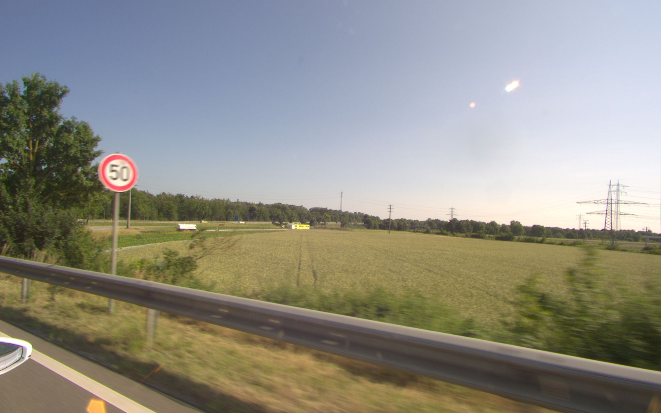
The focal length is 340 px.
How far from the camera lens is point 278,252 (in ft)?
141

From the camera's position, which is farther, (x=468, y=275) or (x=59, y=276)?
(x=468, y=275)

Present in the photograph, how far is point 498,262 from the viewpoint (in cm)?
4344

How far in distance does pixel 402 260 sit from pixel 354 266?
11703 millimetres

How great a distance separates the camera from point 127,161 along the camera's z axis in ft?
18.4

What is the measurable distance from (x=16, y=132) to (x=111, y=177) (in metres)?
12.1

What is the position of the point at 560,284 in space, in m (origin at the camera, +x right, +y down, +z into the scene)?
(18.39, 5.49, 27.10)

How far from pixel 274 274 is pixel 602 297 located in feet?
72.9

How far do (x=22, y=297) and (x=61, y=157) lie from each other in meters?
10.3

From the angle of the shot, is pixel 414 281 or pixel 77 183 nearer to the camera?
pixel 77 183

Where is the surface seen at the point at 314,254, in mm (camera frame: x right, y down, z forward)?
(-2154, 5194, 44088)

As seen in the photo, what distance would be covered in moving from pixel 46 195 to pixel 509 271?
117ft

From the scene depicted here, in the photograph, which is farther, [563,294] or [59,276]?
[563,294]

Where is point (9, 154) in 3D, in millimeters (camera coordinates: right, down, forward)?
(-14356, -2514, 15085)

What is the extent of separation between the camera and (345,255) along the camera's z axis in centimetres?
4299

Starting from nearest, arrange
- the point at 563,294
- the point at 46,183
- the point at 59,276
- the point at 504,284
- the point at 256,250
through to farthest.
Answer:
1. the point at 59,276
2. the point at 46,183
3. the point at 563,294
4. the point at 504,284
5. the point at 256,250

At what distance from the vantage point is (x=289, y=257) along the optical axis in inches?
1481

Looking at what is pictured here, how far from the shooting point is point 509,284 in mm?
25111

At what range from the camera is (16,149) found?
13.5 metres

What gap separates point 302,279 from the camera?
2509 cm

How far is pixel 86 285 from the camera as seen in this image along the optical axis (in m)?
4.82

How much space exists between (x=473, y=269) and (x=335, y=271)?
14.1m

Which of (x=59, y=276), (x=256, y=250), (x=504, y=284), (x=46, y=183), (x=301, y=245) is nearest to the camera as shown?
(x=59, y=276)
